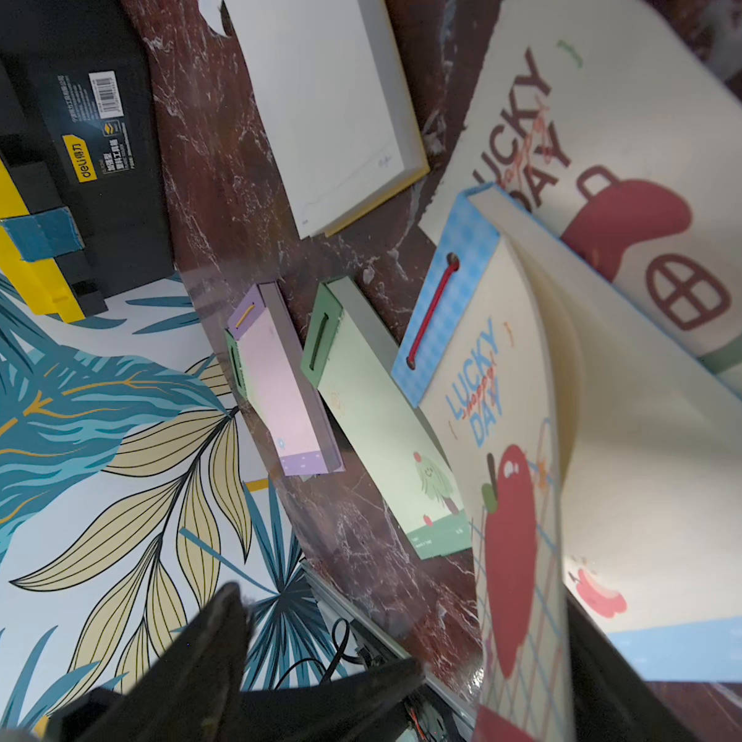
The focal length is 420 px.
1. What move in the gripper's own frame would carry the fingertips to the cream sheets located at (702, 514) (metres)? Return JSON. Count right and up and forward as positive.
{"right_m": 0.079, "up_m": 0.010, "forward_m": 0.016}
